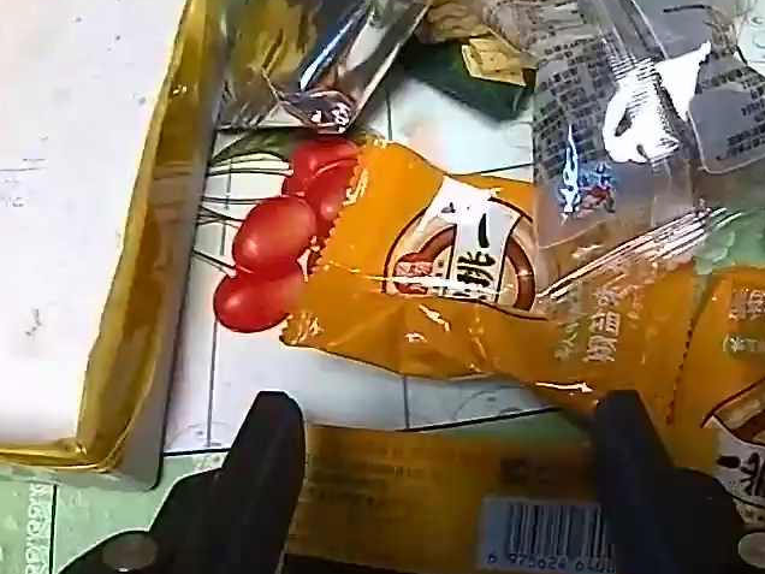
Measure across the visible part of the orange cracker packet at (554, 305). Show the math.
Physical size ≈ 8.4 cm
Opposite edges: (327, 239), (682, 342)
Size in the image = √((682 - 327)² + (342 - 239)²) = 370 px
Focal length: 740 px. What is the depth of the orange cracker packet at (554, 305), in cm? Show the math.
Depth = focal length × physical size / size in the image = 740 × 8.4 / 370 = 16.8 cm
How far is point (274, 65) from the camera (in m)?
0.205
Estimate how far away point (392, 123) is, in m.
0.214
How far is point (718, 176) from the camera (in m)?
0.150
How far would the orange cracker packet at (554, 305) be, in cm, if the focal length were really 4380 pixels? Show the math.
Depth = focal length × physical size / size in the image = 4380 × 8.4 / 370 = 99.4 cm
